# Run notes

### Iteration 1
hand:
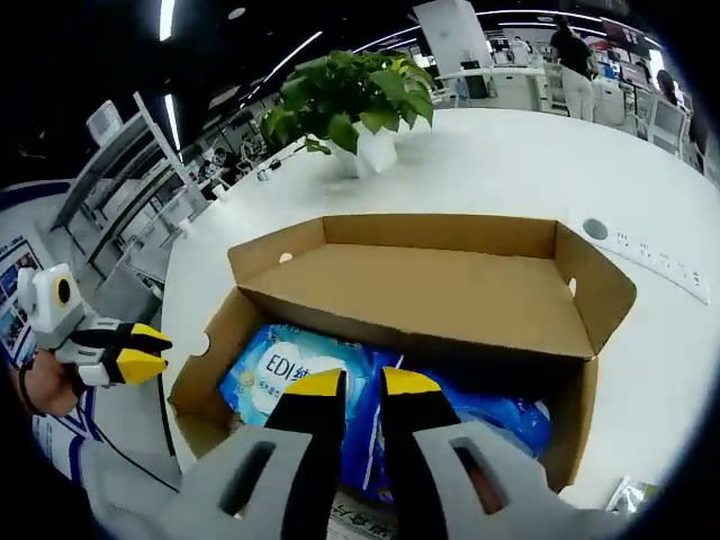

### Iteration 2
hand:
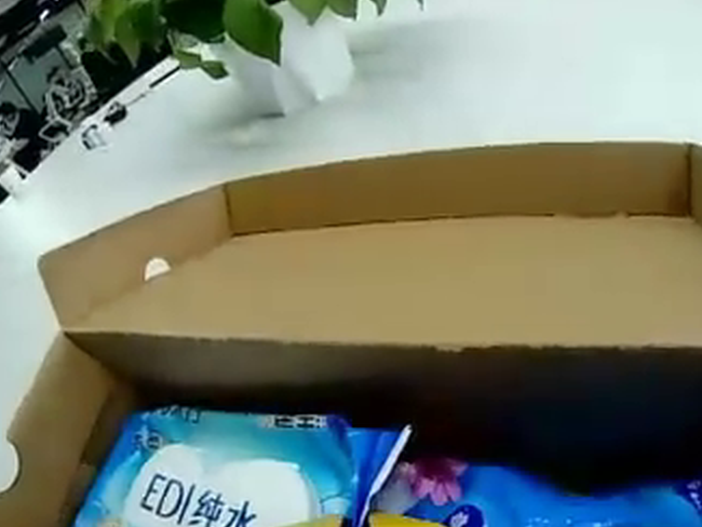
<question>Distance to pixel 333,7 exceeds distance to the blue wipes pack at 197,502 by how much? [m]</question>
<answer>0.253 m</answer>
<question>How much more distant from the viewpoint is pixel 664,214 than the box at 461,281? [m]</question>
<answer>0.045 m</answer>
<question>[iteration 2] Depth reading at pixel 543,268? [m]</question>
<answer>0.150 m</answer>
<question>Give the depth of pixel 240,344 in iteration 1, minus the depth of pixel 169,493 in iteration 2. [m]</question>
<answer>0.067 m</answer>
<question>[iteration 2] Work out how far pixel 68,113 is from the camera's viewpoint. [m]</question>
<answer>4.472 m</answer>
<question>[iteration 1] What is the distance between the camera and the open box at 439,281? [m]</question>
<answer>0.174 m</answer>
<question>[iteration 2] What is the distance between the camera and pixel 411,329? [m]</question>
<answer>0.122 m</answer>
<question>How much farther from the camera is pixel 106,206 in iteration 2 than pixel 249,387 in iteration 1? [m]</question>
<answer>0.368 m</answer>
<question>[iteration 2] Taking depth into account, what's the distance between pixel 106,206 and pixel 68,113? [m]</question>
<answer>5.251 m</answer>
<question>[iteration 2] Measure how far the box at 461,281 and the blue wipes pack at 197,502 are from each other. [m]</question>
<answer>0.125 m</answer>
